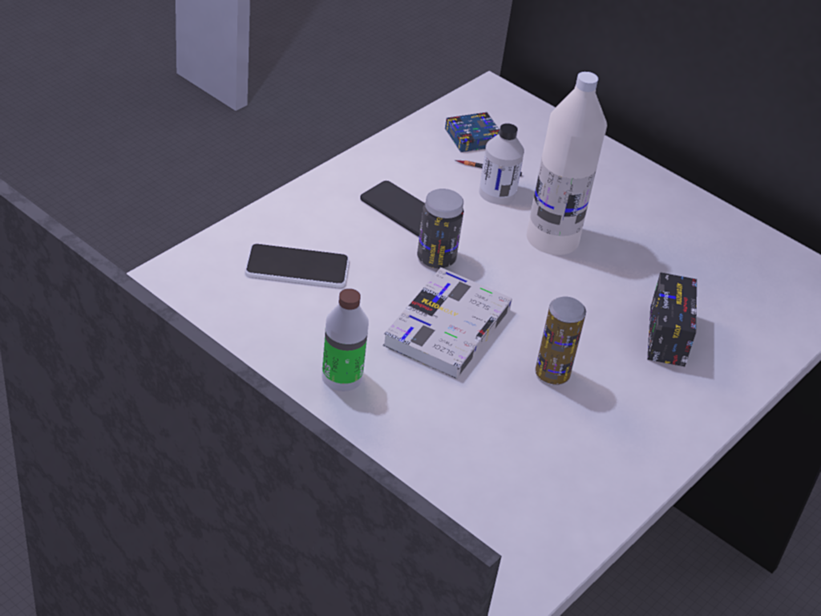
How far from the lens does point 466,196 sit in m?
2.343

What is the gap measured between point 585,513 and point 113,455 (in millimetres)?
648

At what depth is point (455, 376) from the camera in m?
2.017

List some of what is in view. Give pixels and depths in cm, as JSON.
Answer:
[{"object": "bottle", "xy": [345, 342], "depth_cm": 191.3}]

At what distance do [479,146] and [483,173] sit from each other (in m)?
0.137

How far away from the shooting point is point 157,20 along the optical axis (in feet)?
13.656

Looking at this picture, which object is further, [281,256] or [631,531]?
[281,256]

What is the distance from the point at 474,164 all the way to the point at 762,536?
1.012 meters

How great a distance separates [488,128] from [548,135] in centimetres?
32.8

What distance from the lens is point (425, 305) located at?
209.2cm

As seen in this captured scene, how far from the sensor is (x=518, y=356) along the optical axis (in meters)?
2.066

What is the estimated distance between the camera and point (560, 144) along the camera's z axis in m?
2.117

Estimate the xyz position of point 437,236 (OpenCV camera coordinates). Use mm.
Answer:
(42, -111, 2146)

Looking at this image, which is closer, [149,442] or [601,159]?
[149,442]

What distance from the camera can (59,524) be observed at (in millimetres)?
2161

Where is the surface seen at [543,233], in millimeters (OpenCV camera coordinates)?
(213, -119, 2232)

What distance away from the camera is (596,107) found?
2096 millimetres

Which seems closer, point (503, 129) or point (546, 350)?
point (546, 350)
